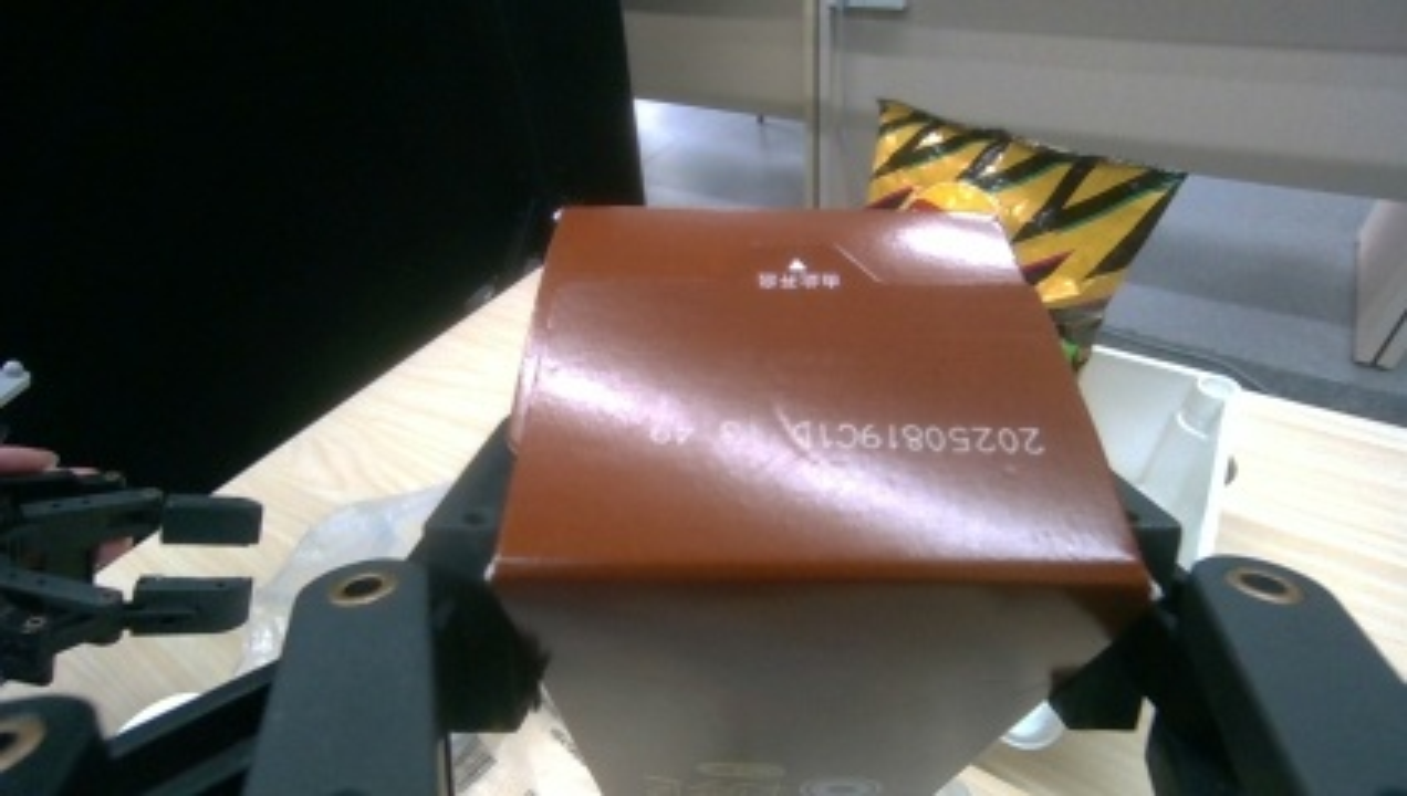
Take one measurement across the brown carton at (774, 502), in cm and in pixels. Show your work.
Actual size: about 5.7 cm
Edge pixels: (506, 502), (1119, 502)
Size in pixels = 1119 - 506 = 613 px
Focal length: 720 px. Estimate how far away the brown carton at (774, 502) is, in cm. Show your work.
Distance = focal length * actual size / size in pixels = 720 * 5.7 / 613 = 6.7 cm
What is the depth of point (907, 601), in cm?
6.4
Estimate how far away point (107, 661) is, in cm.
39.7
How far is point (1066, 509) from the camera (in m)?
0.066
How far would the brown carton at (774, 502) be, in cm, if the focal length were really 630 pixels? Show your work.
Distance = focal length * actual size / size in pixels = 630 * 5.7 / 613 = 5.9 cm
